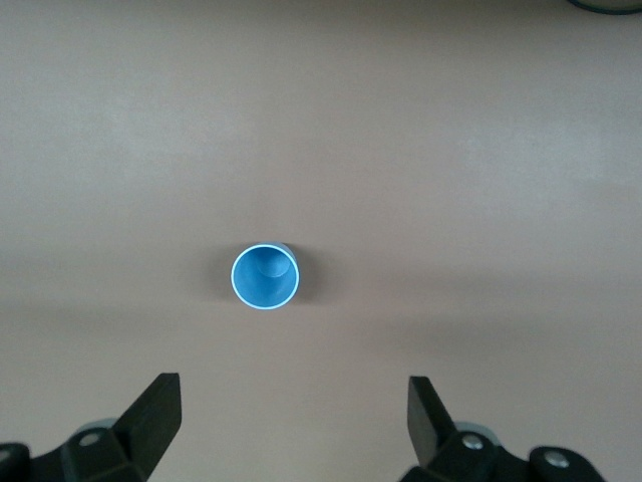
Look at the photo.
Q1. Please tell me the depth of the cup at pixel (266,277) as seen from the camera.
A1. 55.0 centimeters

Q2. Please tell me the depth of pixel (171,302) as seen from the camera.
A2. 55.8 centimeters

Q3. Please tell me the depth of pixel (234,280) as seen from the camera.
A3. 46.3 centimeters

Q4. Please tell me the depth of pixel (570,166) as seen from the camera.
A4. 54.3 centimeters

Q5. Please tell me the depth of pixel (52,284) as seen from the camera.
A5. 55.0 centimeters

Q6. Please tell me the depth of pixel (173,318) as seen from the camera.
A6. 56.2 centimeters

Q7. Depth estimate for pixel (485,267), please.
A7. 56.1 centimeters

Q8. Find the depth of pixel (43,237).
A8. 54.0 centimeters

